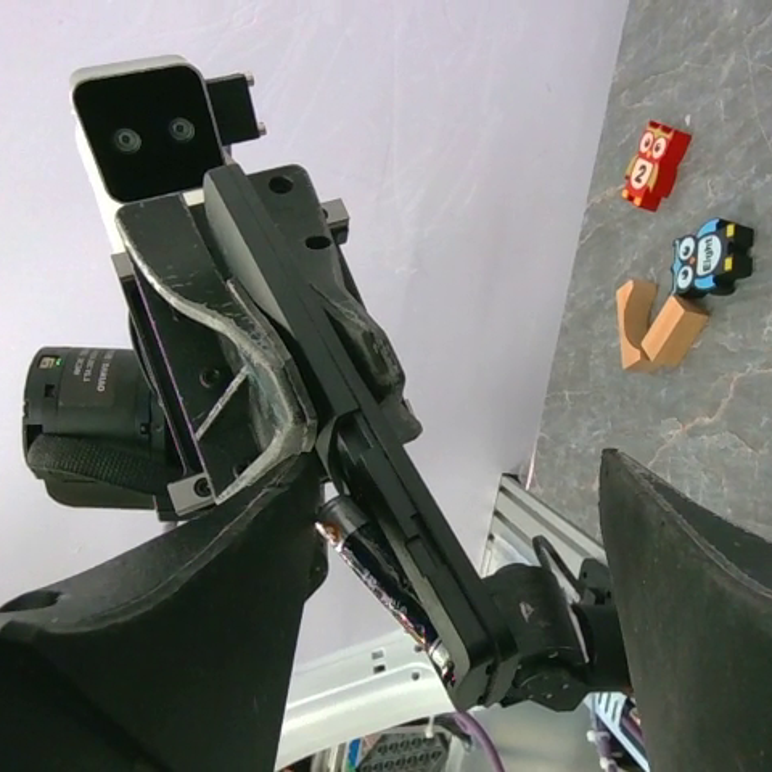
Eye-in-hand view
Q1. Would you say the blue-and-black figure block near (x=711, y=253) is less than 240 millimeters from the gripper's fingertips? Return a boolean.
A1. false

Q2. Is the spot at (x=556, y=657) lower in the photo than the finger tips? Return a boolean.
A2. true

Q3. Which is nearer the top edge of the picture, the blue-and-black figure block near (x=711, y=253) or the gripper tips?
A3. the blue-and-black figure block near (x=711, y=253)

